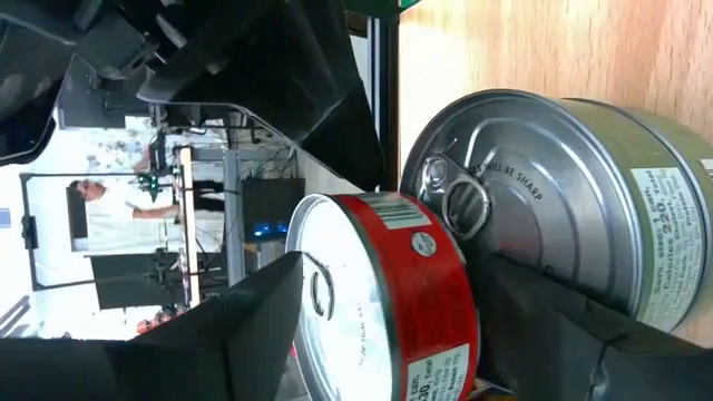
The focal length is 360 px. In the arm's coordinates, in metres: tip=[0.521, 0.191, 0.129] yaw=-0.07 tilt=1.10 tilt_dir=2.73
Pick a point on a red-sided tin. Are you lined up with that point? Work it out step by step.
Red-sided tin: at (412, 301)
Spot straight below the gripper: (392, 266)
Gap right in the picture ≈ 0.020 m
Gap up in the picture ≈ -0.005 m
Picture right, in the arm's axes = (cos(yaw), sin(yaw)) = (cos(-0.07), sin(-0.07)) = (0.998, -0.070)
Picture up, in the arm's axes = (-sin(yaw), cos(yaw)) = (0.070, 0.998)
Move = gap right * picture right + gap up * picture up = 0.020 * (0.998, -0.070) + (-0.005) * (0.070, 0.998) = (0.020, -0.006) m
New position = tip + move = (0.521, 0.191) + (0.020, -0.006) = (0.541, 0.185) m
Length of the move = sqrt(0.020^2 + (-0.006)^2) = 0.021 m
Lined up (within 0.02 m)? 0.021 >= 0.02, so no
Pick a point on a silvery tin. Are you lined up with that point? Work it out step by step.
Silvery tin: at (579, 212)
Spot straight below the gripper: (392, 266)
Gap right in the picture ≈ 0.045 m
Gap up in the picture ≈ 0.018 m
Picture right, in the arm's axes = (cos(yaw), sin(yaw)) = (cos(-0.07), sin(-0.07)) = (0.998, -0.070)
Picture up, in the arm's axes = (-sin(yaw), cos(yaw)) = (0.070, 0.998)
Move = gap right * picture right + gap up * picture up = 0.045 * (0.998, -0.070) + 0.018 * (0.070, 0.998) = (0.046, 0.015) m
New position = tip + move = (0.521, 0.191) + (0.046, 0.015) = (0.567, 0.206) m
Length of the move = sqrt(0.046^2 + 0.015^2) = 0.048 m
Lined up (within 0.02 m)? 0.048 >= 0.02, so no
